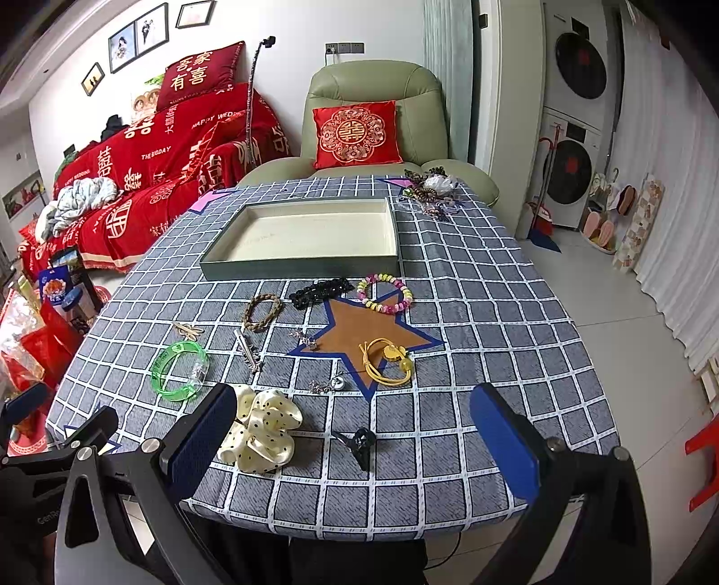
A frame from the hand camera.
Operator: What's the distance to the spot at 259,330 from the camera position, in inches?
Robot: around 12 inches
Operator: What depth does the camera see the spot at 356,343 at, in inches?
Robot: around 12 inches
Operator: delta depth the spot at 194,362 vs the spot at 293,517, in inches?
Robot: around 4 inches
Operator: I want to know how far the spot at 340,446 is from the camera. In inches, please.
Robot: around 9 inches
